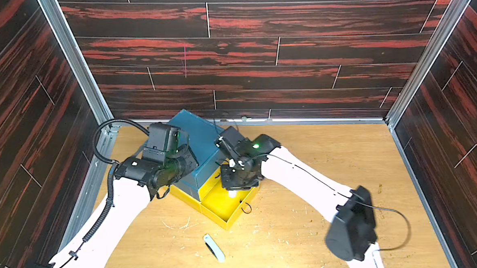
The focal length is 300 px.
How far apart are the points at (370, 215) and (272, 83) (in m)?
0.664
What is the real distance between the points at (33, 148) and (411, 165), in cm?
128.3
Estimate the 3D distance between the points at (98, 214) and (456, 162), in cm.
97.8
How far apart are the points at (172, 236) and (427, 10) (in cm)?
104.3
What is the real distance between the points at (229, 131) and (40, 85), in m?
0.582
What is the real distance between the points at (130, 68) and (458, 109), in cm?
106.8
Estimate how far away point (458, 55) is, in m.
0.893
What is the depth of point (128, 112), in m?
1.246
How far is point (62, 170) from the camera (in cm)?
96.3
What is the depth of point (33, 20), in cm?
82.8
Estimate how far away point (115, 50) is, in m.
0.995
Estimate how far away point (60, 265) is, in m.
0.420
